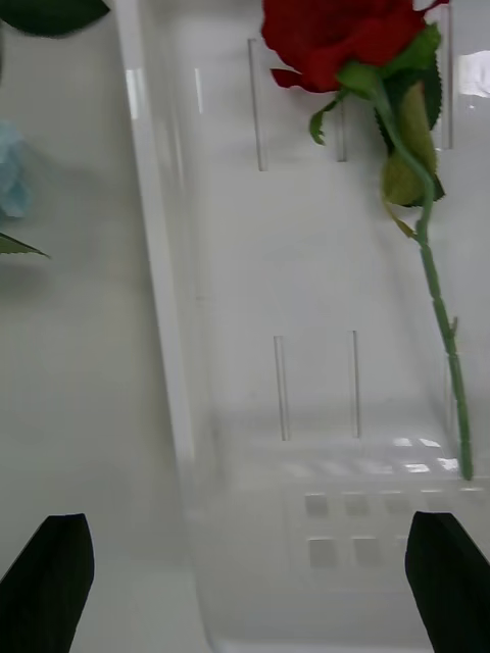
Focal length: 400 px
As far as I can tell, pixel <72, 350> is 28.3 centimetres from the camera.
The real-world distance between pixel <21, 95> and pixel <67, 445> is approximately 24.1 centimetres.
The vector from pixel <170, 331> to pixel <72, 350> has a length of 8.9 centimetres.
Pixel <469, 320> lies at roughly 24.9 centimetres from the camera.
Looking at pixel <21, 95> and pixel <67, 445>, the camera sits closer to pixel <21, 95>.
The camera sees pixel <81, 7> at a depth of 24.0 centimetres.
The estimated depth of pixel <311, 313> from the camera is 25.9 centimetres.
A string stretched from pixel <81, 7> to pixel <469, 320> would measure 30.5 centimetres.
